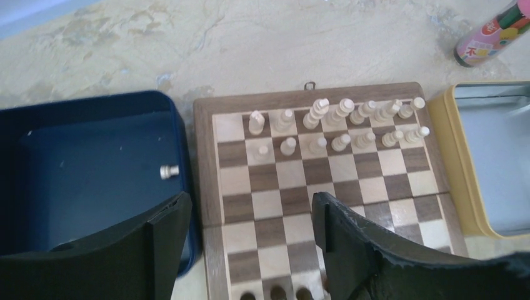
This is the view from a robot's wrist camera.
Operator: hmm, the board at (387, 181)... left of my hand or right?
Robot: right
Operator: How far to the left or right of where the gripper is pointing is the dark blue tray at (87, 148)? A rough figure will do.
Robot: left 199 mm
